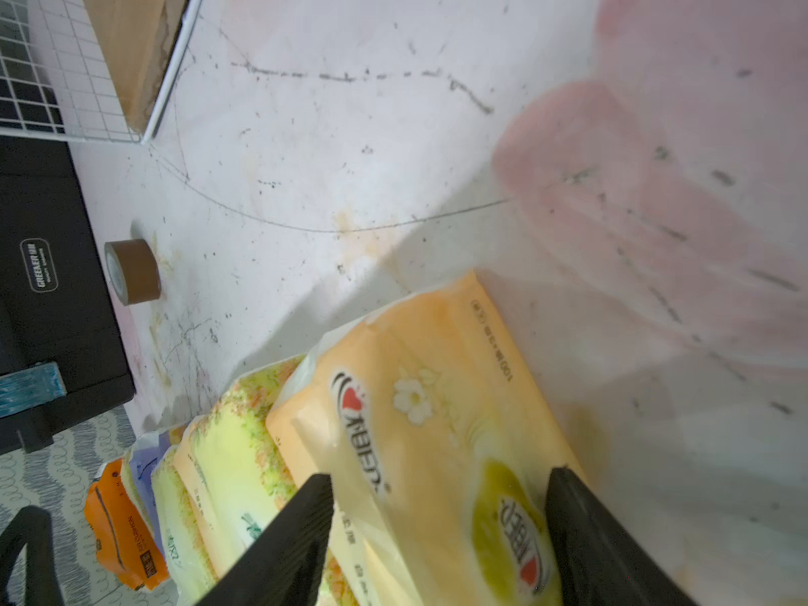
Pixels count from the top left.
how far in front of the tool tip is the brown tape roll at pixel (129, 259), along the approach 21.9cm along the approach axis.
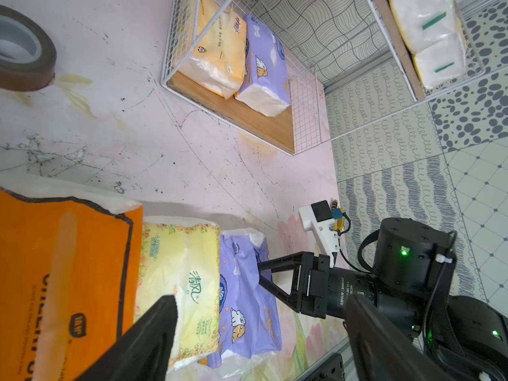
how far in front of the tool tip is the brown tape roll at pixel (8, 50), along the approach 15.1cm along the approach axis.
